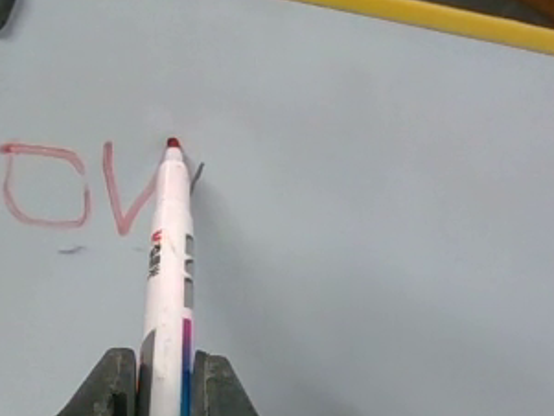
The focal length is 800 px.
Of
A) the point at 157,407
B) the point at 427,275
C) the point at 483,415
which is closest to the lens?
the point at 157,407

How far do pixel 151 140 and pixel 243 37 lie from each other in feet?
0.117

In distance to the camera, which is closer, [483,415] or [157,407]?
[157,407]

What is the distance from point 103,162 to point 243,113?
3.9cm

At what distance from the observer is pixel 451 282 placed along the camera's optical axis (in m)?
0.248

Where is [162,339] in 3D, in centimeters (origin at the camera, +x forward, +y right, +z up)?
(14.3, -2.1, -2.4)

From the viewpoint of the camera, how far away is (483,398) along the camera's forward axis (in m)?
0.269

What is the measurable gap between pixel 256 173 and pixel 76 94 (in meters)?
0.053

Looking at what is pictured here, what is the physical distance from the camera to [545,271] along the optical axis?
253 mm

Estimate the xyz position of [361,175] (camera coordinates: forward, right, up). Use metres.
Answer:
(0.228, 0.023, 0.009)

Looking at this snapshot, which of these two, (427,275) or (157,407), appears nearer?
(157,407)

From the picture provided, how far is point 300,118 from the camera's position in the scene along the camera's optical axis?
0.714 ft

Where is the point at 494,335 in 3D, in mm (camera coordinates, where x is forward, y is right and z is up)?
(260, 69, -41)

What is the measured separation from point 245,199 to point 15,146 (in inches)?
2.51

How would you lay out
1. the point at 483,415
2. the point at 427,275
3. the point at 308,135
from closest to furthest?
the point at 308,135
the point at 427,275
the point at 483,415

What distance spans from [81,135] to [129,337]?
0.064 m

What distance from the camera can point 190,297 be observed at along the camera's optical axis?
6.17 inches

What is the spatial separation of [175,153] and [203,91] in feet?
0.059

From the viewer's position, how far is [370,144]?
22.5cm

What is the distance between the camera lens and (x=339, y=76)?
0.705 feet

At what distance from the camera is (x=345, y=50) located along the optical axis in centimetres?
21.2

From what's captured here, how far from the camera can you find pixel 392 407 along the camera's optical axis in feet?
0.864
